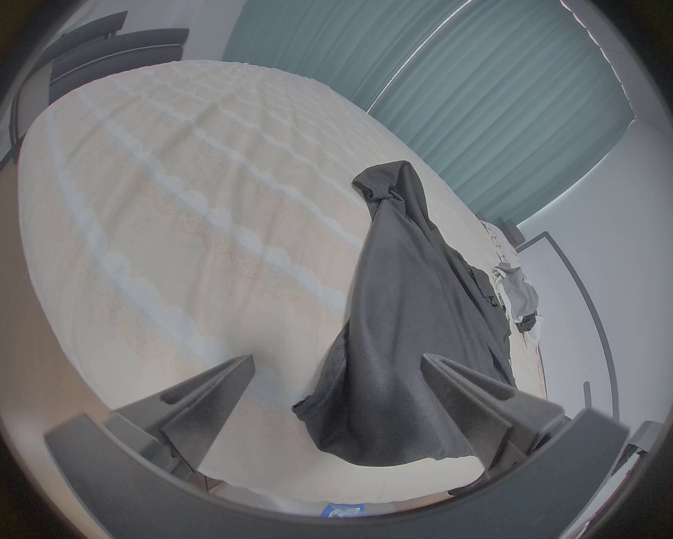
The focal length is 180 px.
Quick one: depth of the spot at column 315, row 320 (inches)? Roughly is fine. 5 in
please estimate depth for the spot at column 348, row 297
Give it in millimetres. 150 mm
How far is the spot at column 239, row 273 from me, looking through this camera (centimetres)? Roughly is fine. 11 cm
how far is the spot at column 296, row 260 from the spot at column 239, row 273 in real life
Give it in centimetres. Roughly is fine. 4 cm
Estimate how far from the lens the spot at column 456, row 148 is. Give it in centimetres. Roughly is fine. 112 cm
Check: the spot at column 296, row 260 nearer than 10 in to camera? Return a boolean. true
